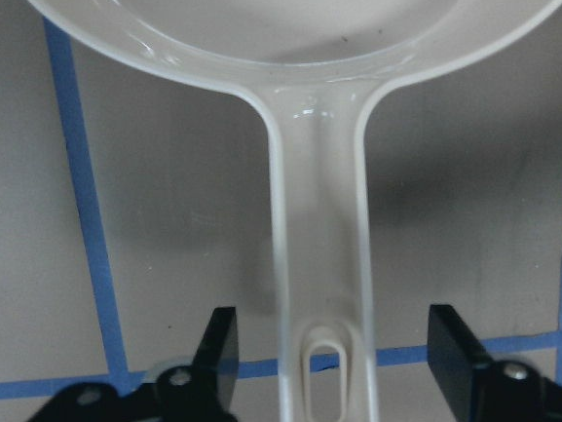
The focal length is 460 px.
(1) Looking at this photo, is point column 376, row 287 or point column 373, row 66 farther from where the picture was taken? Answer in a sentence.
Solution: Of point column 376, row 287 and point column 373, row 66, the more remote from the camera is point column 376, row 287.
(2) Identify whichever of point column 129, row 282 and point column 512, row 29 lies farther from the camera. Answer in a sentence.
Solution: Between point column 129, row 282 and point column 512, row 29, the object deeper in the scene is point column 129, row 282.
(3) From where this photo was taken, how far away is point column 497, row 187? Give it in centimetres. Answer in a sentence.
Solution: From the look of it, point column 497, row 187 is 22.1 cm from the camera.
